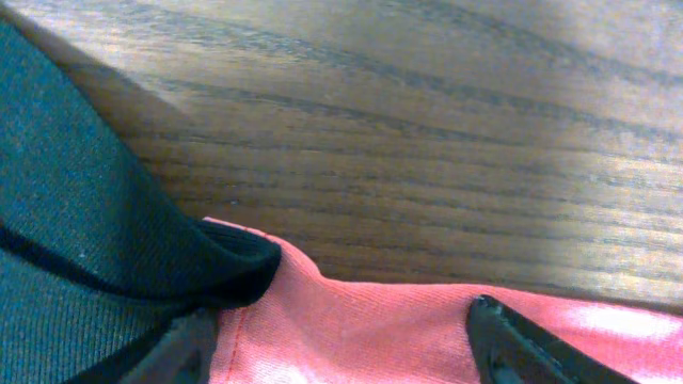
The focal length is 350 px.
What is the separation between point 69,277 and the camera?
0.080 meters

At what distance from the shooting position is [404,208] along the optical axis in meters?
0.096

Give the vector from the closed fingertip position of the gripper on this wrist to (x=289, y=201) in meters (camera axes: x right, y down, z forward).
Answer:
(-0.014, -0.031, 0.002)

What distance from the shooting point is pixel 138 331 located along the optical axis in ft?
0.262

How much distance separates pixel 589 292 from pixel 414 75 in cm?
7.8

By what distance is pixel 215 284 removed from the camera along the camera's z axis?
0.081m

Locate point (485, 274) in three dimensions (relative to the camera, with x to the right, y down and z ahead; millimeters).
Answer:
(40, 23, 97)

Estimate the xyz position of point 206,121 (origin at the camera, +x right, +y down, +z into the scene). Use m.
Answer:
(-0.038, -0.020, 0.096)

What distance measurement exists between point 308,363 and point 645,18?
126 millimetres

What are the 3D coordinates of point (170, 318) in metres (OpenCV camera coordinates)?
(-0.040, 0.029, 0.079)

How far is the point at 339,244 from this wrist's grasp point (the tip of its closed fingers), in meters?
0.019

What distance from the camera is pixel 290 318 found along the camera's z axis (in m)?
0.092

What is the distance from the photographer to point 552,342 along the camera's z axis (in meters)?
0.066

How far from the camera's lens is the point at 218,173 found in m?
0.097

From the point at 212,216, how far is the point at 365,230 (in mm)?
44

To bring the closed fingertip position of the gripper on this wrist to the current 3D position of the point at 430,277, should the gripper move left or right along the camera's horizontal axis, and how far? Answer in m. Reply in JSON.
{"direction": "right", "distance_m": 0.025}

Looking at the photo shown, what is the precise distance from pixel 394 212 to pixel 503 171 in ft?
0.104

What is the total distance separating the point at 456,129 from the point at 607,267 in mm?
57

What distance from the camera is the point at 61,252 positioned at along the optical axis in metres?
0.080

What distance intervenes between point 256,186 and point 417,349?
0.063m

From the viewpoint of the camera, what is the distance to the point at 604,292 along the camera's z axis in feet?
0.315
